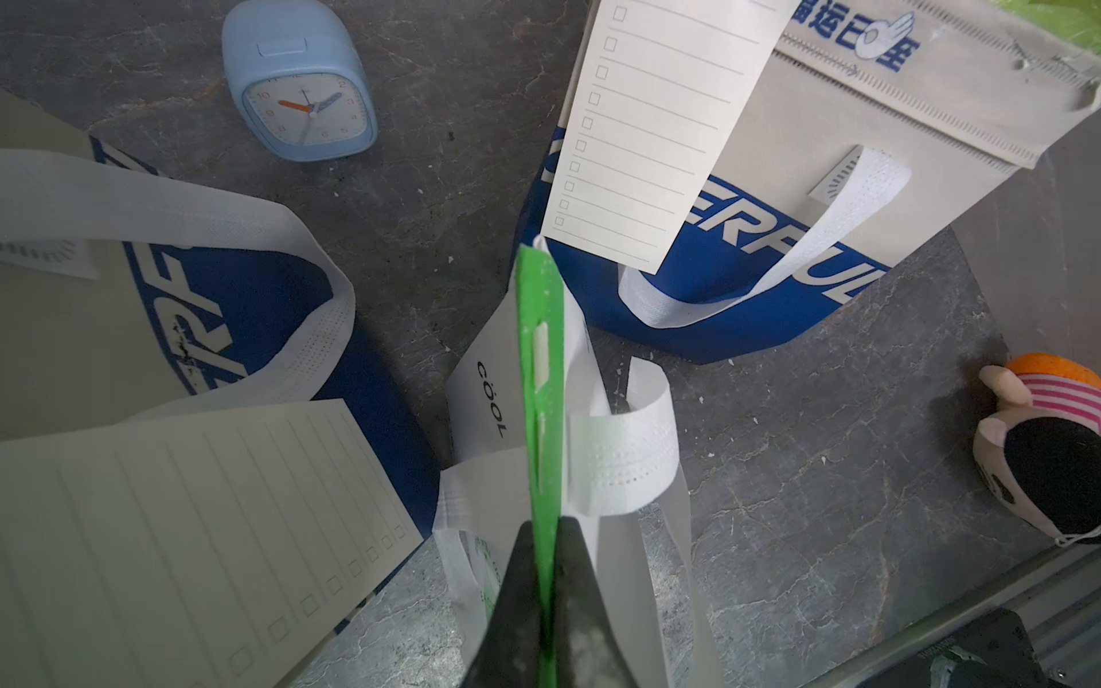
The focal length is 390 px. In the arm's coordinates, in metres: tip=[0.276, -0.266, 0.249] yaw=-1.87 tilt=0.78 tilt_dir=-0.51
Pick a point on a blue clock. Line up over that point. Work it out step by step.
Blue clock: pixel (301, 78)
Spot straight below the gripper: (493, 479)
Error right in the picture ≈ -0.154 m
Error up in the picture ≈ 0.266 m
Picture right, in the arm's axes = (cos(yaw), sin(yaw)) = (cos(-1.87), sin(-1.87)) = (-0.295, -0.956)
Picture up, in the arm's axes = (-sin(yaw), cos(yaw)) = (0.956, -0.295)
Move = error right × picture right + error up × picture up = -0.154 × (-0.295, -0.956) + 0.266 × (0.956, -0.295) = (0.300, 0.069) m
Goal = tip + move = (0.276, -0.266) + (0.300, 0.069) = (0.576, -0.197) m
Distance to move = √(0.300² + 0.069²) = 0.308 m
Already lined up (within 0.02 m)? 0.308 ≥ 0.02, so no
